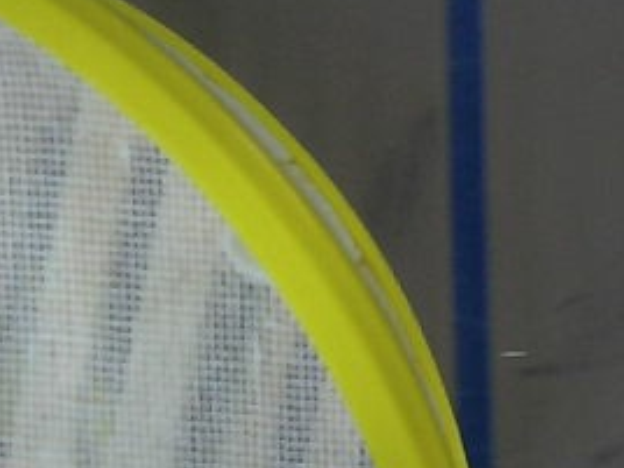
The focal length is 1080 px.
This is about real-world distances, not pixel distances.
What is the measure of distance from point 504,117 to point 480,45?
2.1cm

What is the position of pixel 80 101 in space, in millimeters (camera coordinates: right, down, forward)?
(-37, -21, 174)

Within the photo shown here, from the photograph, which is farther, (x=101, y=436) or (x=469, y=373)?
(x=469, y=373)

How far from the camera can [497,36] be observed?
0.296m

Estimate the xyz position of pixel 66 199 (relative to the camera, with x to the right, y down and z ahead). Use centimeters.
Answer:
(-4.1, -0.6, 18.2)

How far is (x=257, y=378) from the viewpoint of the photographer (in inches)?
6.93

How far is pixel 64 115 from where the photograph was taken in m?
0.178

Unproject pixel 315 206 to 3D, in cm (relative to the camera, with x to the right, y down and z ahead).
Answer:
(0.0, -0.3, 13.5)

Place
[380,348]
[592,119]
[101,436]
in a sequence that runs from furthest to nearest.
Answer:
[592,119]
[101,436]
[380,348]

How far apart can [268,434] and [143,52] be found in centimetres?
7.3

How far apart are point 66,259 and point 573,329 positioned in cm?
16.2

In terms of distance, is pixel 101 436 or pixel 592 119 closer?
pixel 101 436

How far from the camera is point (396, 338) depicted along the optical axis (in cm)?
13.2

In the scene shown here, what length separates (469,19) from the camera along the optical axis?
0.297 meters

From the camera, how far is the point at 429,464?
127mm

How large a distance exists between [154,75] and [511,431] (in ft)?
0.664

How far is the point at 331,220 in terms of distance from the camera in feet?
0.454

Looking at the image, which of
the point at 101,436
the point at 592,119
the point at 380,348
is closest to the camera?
the point at 380,348

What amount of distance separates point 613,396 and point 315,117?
114 mm

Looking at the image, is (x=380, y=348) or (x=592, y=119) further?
(x=592, y=119)

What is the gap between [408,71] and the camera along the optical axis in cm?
29.9

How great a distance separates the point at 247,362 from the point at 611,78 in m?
0.162

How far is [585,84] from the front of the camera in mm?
294
